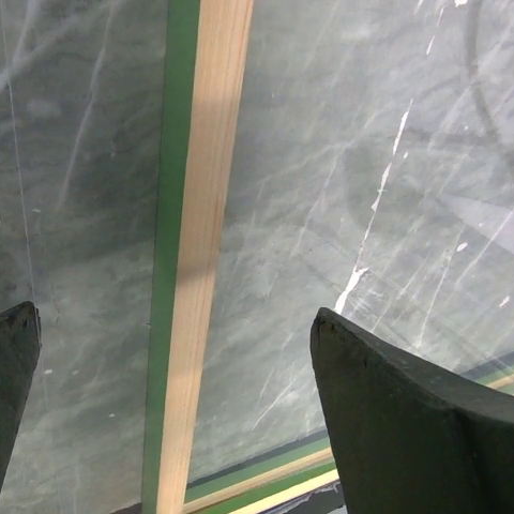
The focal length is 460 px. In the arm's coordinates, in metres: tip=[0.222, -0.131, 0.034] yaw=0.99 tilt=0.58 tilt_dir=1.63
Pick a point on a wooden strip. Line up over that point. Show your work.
Wooden strip: at (190, 343)
Spot straight below the gripper: (145, 276)
Gap right in the picture ≈ 0.010 m
Gap up in the picture ≈ -0.024 m
Picture right, in the arm's axes = (cos(yaw), sin(yaw)) = (cos(0.99), sin(0.99)) = (0.549, 0.836)
Picture up, in the arm's axes = (-sin(yaw), cos(yaw)) = (-0.836, 0.549)
Move = gap right · picture right + gap up · picture up = 0.010 · (0.549, 0.836) + (-0.024) · (-0.836, 0.549) = (0.026, -0.005) m
Target = tip + move = (0.222, -0.131) + (0.026, -0.005) = (0.248, -0.136) m
Distance to move = √(0.026² + (-0.005)²) = 0.026 m
Lined up already (within 0.02 m)? 0.026 ≥ 0.02, so no
